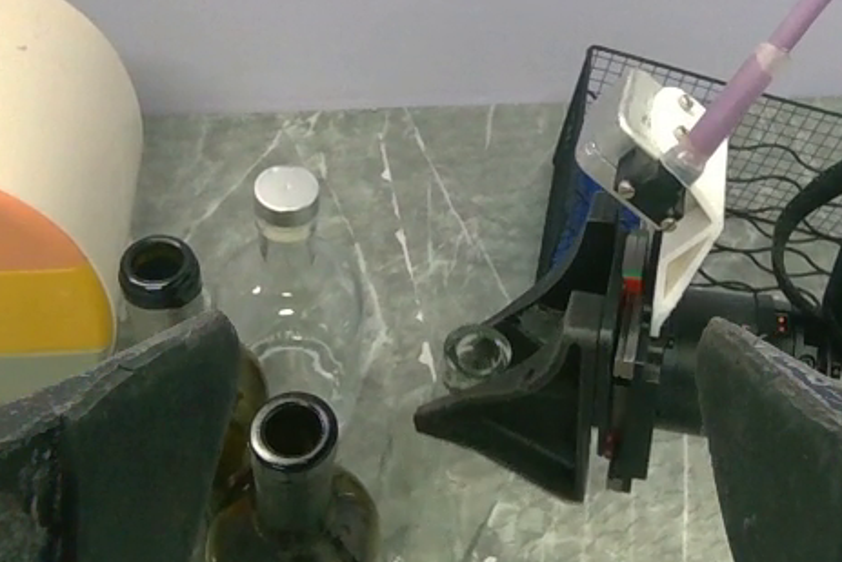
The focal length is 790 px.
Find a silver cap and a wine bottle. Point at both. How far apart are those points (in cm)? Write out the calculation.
Silver cap: pixel (282, 184), depth ≈ 40.2 cm
Wine bottle: pixel (293, 537), depth ≈ 30.8 cm
Offset in the image plane ≈ 14.8 cm
Depth offset = 40.2 - 30.8 = 9.4 cm
Total distance = √(offset in the image plane² + depth offset²) = √(14.8² + 9.4²) = 17.5 cm
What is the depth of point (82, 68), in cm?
46.8
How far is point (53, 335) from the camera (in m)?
0.453
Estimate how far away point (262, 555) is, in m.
0.320
